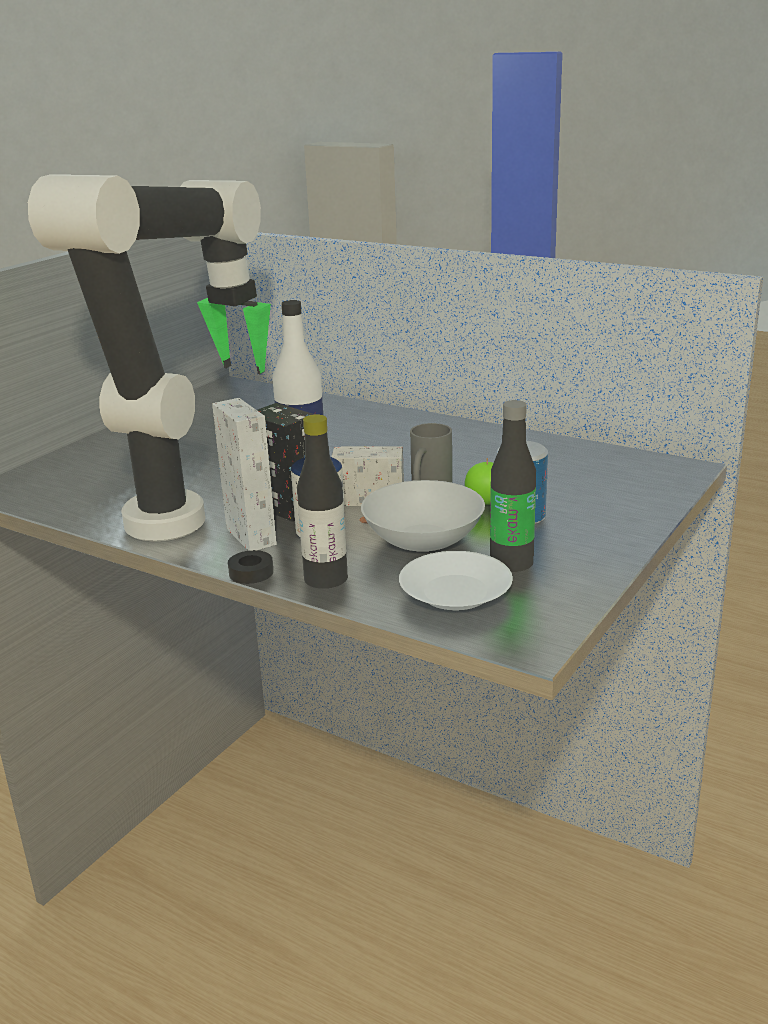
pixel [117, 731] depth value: 2.18 m
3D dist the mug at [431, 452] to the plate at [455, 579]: 0.27 m
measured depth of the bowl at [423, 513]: 1.55 m
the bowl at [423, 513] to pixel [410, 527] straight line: 0.04 m
